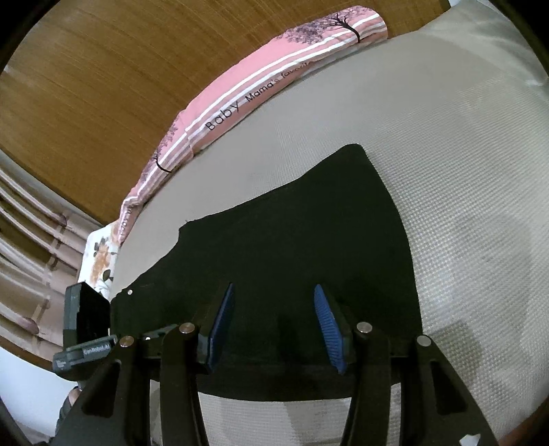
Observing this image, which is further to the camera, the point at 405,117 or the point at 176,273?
the point at 176,273

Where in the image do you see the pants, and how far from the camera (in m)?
(308,240), 0.188 m

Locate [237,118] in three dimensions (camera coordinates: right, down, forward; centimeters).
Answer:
(-8.2, -26.2, 43.0)

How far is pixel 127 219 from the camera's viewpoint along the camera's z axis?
643 millimetres

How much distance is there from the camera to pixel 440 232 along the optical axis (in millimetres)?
127

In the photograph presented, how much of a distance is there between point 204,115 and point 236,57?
0.759 feet

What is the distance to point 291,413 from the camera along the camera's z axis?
0.130 meters

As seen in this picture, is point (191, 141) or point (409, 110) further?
point (191, 141)

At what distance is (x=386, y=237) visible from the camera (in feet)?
0.485

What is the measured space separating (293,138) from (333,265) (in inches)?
8.13

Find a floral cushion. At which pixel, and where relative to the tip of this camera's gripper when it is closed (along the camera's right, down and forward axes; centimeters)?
(100, 260), offset (-73.0, 7.9, 53.7)

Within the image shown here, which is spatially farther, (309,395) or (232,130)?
(232,130)

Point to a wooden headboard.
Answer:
[102,69]

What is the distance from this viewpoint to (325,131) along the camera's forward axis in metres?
0.252

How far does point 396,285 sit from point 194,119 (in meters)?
0.510

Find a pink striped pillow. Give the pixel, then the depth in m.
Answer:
(257, 89), 0.374 m

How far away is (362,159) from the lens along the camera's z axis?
0.188m

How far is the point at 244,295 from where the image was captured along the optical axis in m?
0.199

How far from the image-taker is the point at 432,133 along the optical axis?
157mm

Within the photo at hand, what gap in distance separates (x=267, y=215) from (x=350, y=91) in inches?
9.47

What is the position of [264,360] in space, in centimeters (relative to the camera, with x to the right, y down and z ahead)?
(-0.7, 10.7, 15.5)
